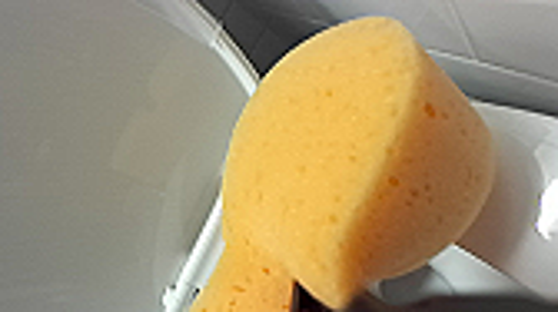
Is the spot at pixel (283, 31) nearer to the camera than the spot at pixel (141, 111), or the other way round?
The spot at pixel (141, 111)
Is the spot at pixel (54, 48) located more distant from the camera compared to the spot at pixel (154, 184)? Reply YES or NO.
NO
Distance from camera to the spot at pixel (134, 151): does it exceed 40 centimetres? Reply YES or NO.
NO
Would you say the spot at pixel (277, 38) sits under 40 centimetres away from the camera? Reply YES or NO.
NO
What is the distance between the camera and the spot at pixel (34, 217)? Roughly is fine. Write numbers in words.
Twenty-five centimetres
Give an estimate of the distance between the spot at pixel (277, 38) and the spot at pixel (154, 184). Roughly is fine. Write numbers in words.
Thirty-eight centimetres
